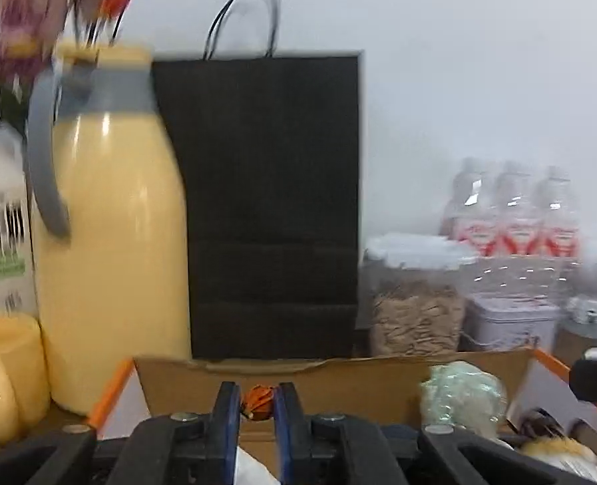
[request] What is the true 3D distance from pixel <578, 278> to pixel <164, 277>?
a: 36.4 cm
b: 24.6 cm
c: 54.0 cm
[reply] c
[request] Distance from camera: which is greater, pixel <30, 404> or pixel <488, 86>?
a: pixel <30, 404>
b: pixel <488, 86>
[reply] b
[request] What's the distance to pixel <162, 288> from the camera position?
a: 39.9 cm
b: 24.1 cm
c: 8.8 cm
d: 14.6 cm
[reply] a
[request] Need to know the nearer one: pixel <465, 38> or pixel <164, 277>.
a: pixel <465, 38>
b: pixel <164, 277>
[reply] b
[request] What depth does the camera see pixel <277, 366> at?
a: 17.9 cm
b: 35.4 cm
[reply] b
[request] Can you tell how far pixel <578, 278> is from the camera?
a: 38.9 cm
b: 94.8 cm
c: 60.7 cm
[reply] c
